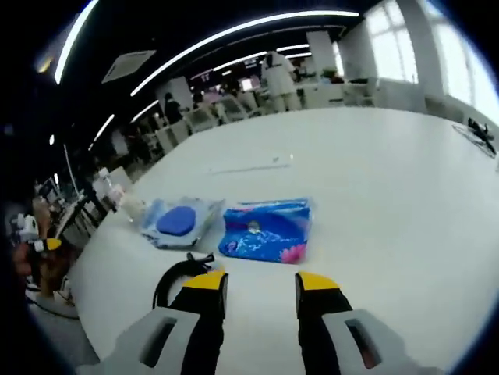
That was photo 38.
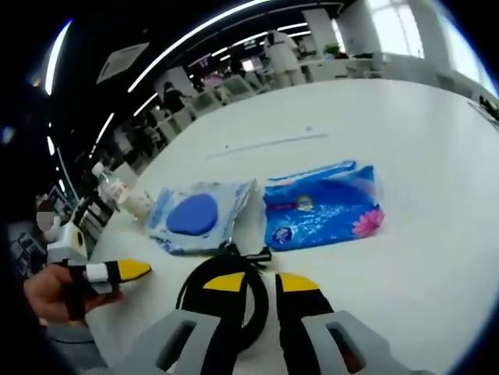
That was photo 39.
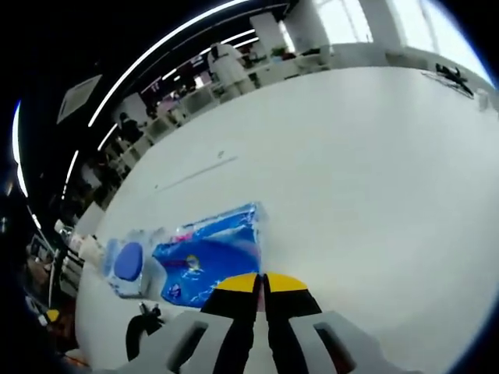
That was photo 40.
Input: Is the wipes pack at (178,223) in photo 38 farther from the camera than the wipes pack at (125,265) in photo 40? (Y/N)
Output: Y
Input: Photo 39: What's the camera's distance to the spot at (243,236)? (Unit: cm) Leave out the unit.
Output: 19.5
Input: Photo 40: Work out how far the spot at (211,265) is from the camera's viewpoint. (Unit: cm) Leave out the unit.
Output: 13.5
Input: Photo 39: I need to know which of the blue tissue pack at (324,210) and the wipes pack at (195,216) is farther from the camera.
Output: wipes pack
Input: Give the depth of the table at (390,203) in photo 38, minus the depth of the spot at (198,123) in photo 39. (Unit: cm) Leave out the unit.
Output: -61.0
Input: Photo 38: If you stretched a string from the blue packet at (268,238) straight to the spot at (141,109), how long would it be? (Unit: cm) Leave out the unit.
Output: 532.2
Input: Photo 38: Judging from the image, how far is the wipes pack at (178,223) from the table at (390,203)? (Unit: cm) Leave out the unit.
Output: 38.4
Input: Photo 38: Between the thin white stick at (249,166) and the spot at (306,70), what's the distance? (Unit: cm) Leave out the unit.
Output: 473.9
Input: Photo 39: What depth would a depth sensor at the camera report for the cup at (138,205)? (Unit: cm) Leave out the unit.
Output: 26.3
